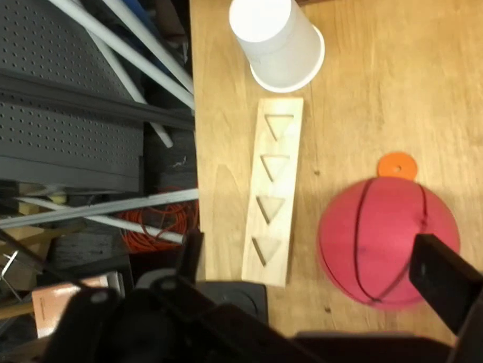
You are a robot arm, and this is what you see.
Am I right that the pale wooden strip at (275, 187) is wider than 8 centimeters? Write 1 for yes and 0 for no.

0

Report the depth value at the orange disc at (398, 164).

roughly 0.397 meters

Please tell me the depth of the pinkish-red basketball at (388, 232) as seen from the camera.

roughly 0.365 meters

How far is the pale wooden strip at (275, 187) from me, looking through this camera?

roughly 0.439 meters

